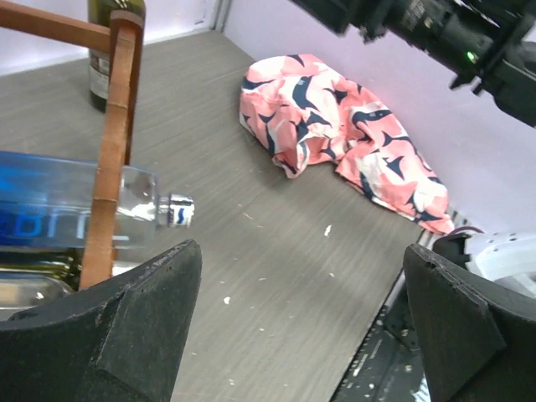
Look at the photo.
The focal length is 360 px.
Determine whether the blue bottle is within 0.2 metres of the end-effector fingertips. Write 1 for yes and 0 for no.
0
